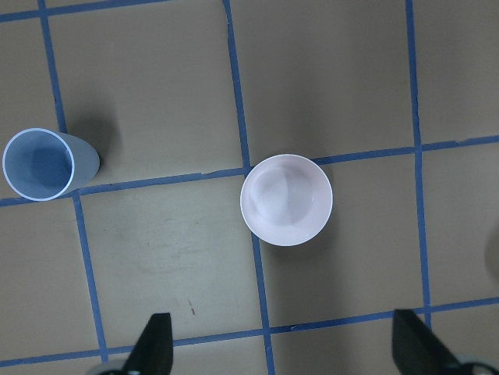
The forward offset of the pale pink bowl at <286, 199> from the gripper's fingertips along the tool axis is 34.8cm.
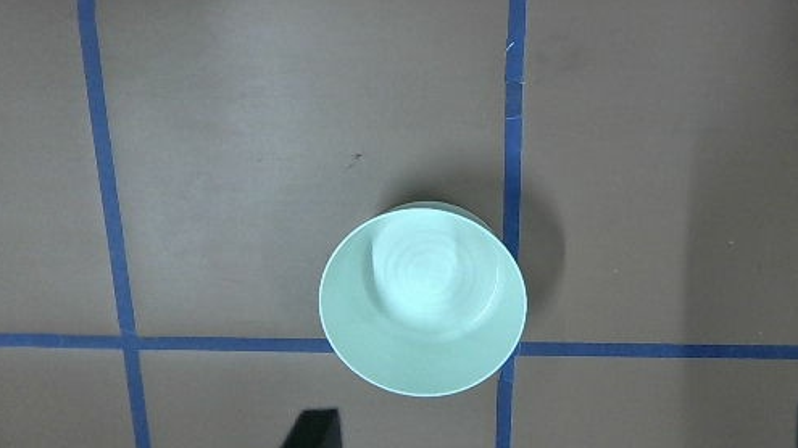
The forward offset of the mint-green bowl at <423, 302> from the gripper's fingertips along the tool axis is 30.5cm.
